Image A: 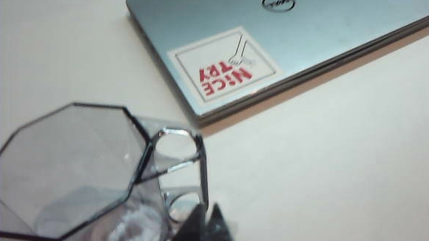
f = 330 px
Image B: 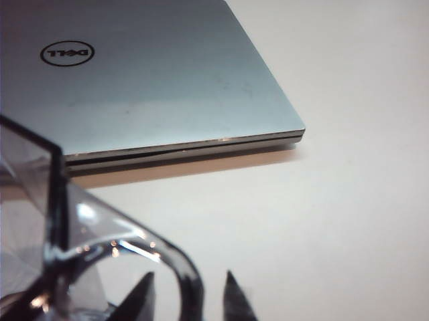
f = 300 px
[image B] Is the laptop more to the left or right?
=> left
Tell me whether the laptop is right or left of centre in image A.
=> right
